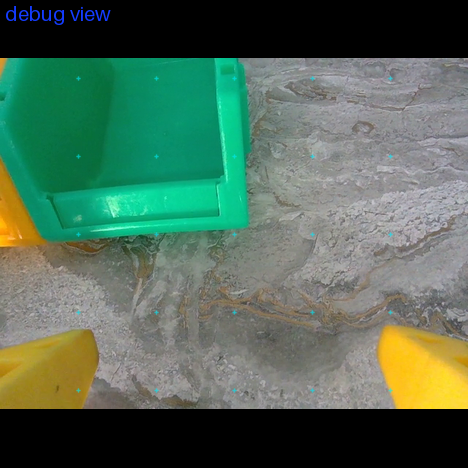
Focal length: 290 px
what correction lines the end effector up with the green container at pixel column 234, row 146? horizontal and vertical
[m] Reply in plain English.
Move 0.001 metres left and 0.051 metres up.

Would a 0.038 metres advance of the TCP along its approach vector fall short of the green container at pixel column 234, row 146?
Yes.

